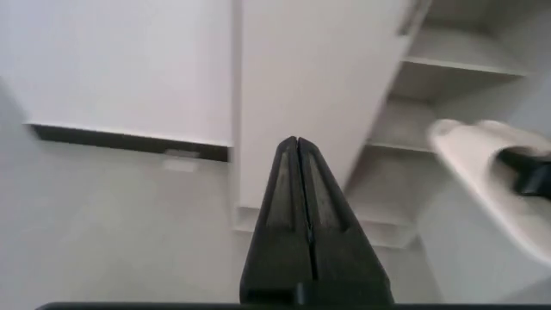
<question>Hey, which is nearer the camera, point x=311, y=96 or point x=154, y=149?</question>
<answer>Point x=311, y=96</answer>
<question>How far does the camera sit from point x=89, y=74?</question>
<answer>68 centimetres</answer>
<question>point x=261, y=64 or point x=162, y=137 nearer to camera</question>
<answer>Point x=261, y=64</answer>
<question>the depth at point x=453, y=96?</question>
<answer>64 centimetres</answer>
<question>Determine whether point x=54, y=21 is located at a distance greater than 41 centimetres from the camera. Return a boolean.</question>
<answer>True</answer>
<question>Say how far point x=453, y=96 is from point x=154, y=149.</question>
<answer>82 centimetres</answer>
<question>Length of the straight line joining point x=162, y=137 and point x=311, y=96?</question>
<answer>57 centimetres</answer>
